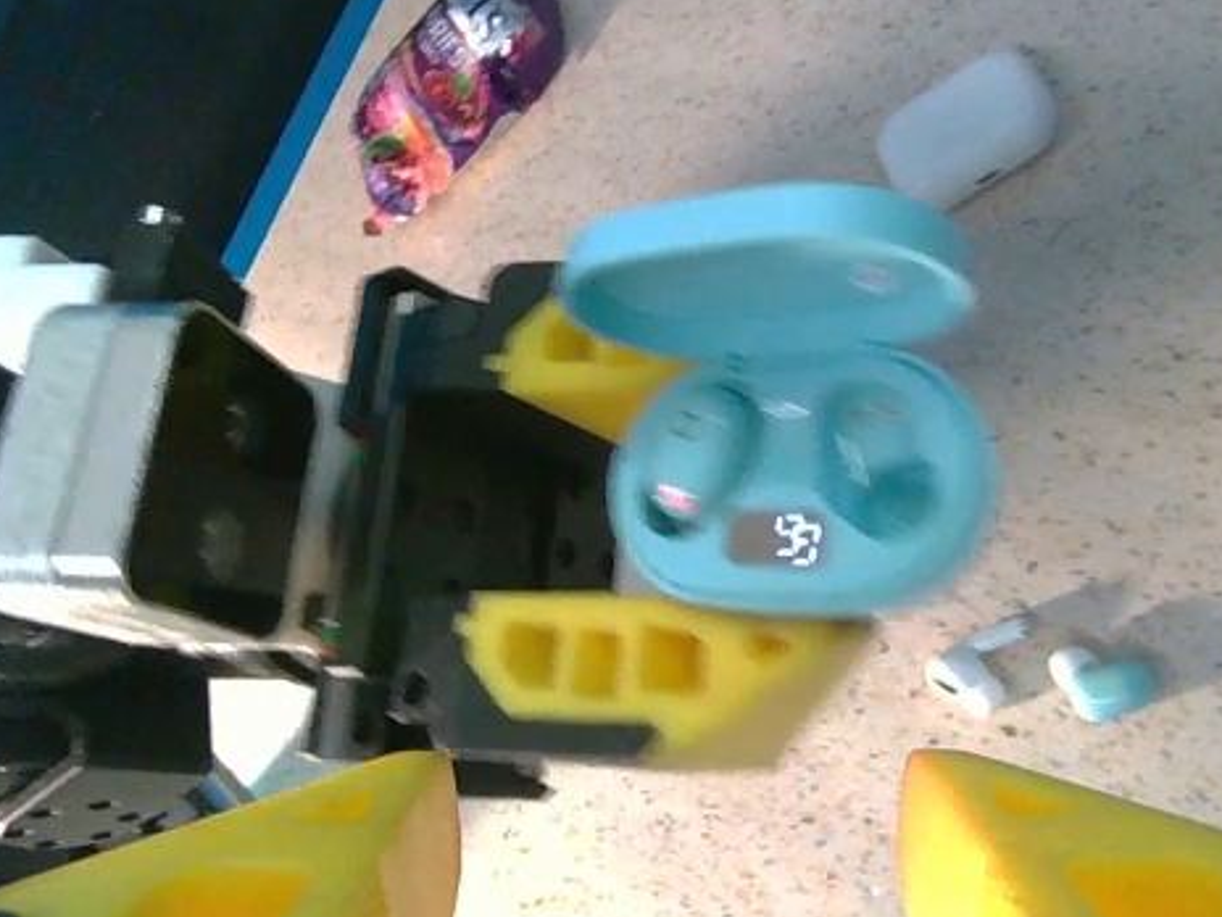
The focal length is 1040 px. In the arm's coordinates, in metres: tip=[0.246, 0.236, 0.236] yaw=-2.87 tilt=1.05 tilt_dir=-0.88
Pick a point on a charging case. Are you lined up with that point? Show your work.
Charging case: at (791, 291)
Going straight down, the gripper lands at: (1190, 879)
Offset right in the picture ≈ -0.004 m
Offset up in the picture ≈ 0.076 m
Picture right, in the arm's axes = (cos(yaw), sin(yaw)) = (cos(-2.87), sin(-2.87)) = (-0.963, -0.268)
Picture up, in the arm's axes = (-sin(yaw), cos(yaw)) = (0.268, -0.963)
Move = offset right × picture right + offset up × picture up = -0.004 × (-0.963, -0.268) + 0.076 × (0.268, -0.963) = (0.024, -0.072) m
Goal = tip + move = (0.246, 0.236) + (0.024, -0.072) = (0.270, 0.164) m
Length of the move = √(0.024² + (-0.072)²) = 0.076 m
Lined up (within 0.02 m)? 0.076 ≥ 0.02, so no
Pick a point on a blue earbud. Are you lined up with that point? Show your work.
Blue earbud: at (696, 451)
Going straight down, the gripper lands at: (1190, 879)
Offset right in the picture ≈ -0.023 m
Offset up in the picture ≈ 0.055 m
Picture right, in the arm's axes = (cos(yaw), sin(yaw)) = (cos(-2.87), sin(-2.87)) = (-0.963, -0.268)
Picture up, in the arm's axes = (-sin(yaw), cos(yaw)) = (0.268, -0.963)
Move = offset right × picture right + offset up × picture up = -0.023 × (-0.963, -0.268) + 0.055 × (0.268, -0.963) = (0.037, -0.047) m
Goal = tip + move = (0.246, 0.236) + (0.037, -0.047) = (0.283, 0.189) m
Length of the move = √(0.037² + (-0.047)²) = 0.060 m
Lined up (within 0.02 m)? 0.060 ≥ 0.02, so no
